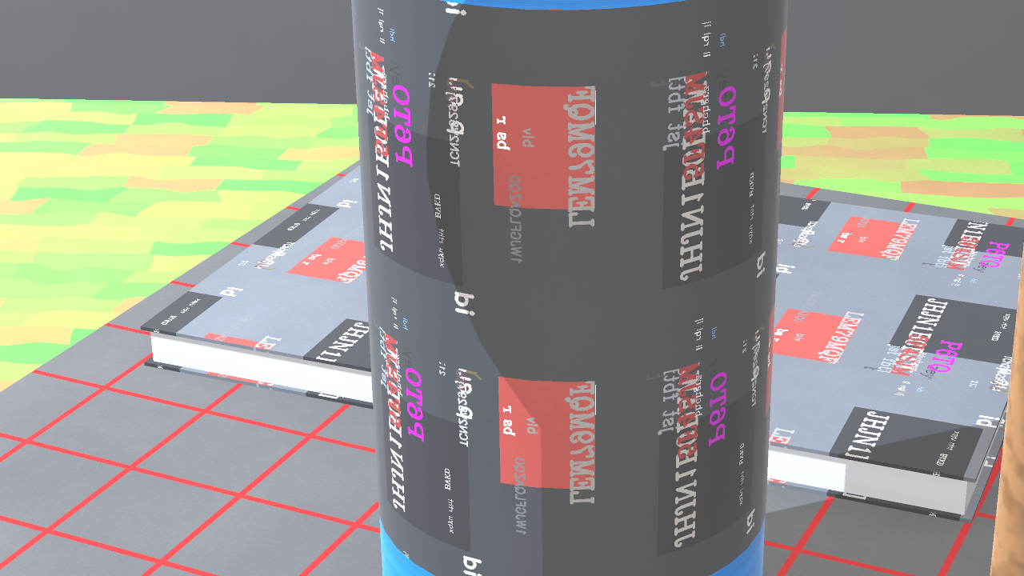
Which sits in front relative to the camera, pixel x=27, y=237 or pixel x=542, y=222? Pixel x=542, y=222, I think.
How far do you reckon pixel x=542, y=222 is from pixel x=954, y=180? It comes to 35.6 cm.
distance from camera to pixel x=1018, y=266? 54.4 cm from the camera.
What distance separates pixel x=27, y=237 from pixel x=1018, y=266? About 30.4 cm apart.
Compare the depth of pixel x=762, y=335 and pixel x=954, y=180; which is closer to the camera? Going with pixel x=762, y=335.
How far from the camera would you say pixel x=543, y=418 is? Looks like 32.9 cm.
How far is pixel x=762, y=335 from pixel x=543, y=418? My estimate is 4.5 cm.
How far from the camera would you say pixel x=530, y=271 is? 31.8 cm, roughly.
